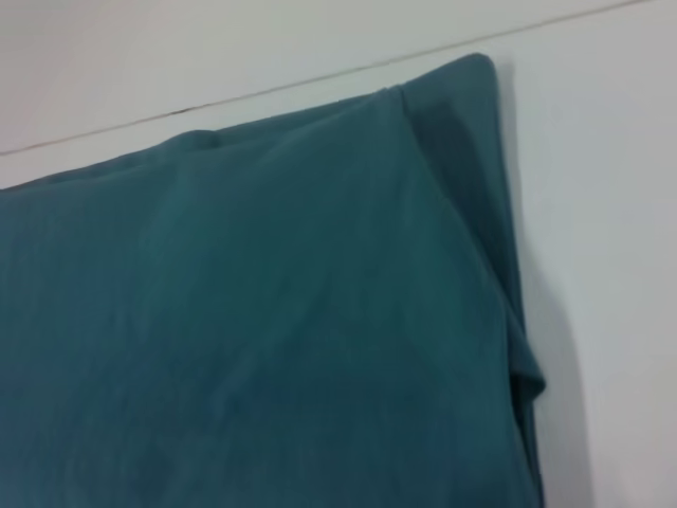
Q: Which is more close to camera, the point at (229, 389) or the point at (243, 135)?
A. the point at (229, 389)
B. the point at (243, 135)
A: A
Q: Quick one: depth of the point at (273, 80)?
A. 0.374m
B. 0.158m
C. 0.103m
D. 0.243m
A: A
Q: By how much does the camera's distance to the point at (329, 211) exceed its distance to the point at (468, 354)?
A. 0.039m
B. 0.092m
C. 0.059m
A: C
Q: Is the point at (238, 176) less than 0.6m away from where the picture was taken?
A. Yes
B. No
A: A
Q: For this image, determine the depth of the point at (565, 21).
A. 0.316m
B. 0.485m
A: A
